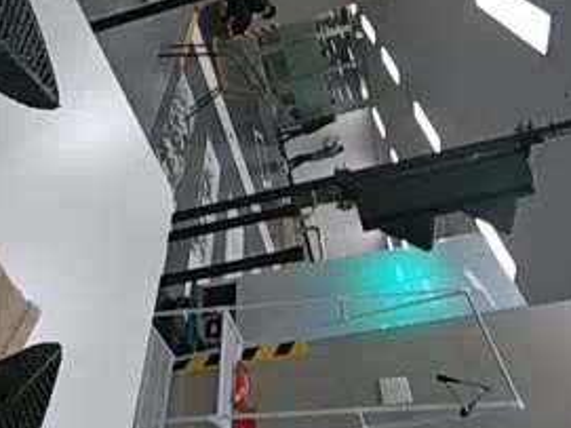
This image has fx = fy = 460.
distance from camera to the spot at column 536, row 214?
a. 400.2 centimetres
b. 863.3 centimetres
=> a.
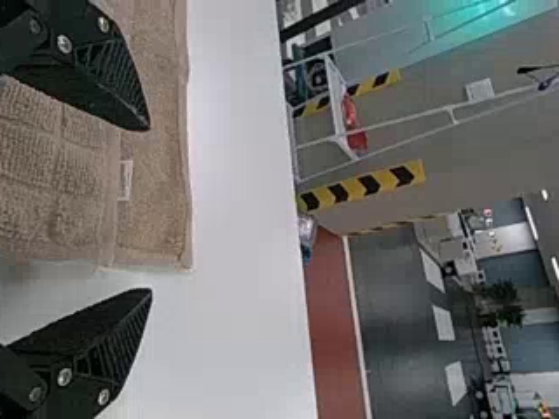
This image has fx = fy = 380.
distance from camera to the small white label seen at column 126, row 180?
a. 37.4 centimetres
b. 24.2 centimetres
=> b.
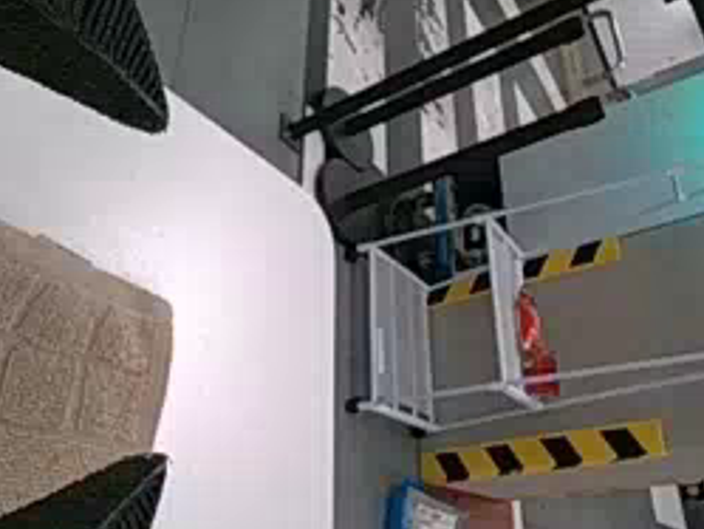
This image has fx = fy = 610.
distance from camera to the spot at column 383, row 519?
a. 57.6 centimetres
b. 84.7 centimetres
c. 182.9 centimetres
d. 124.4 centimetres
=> c.
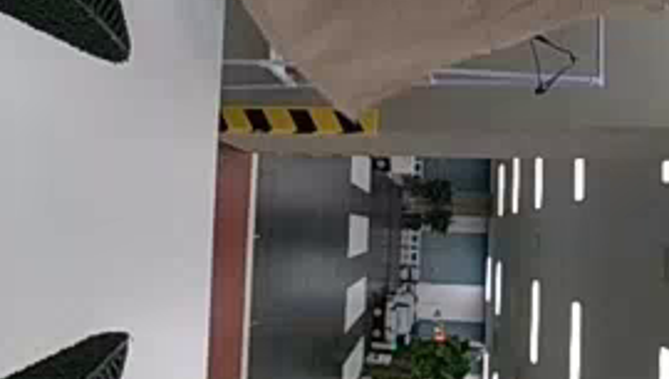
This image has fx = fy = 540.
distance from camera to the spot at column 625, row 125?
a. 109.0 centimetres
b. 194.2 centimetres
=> b.
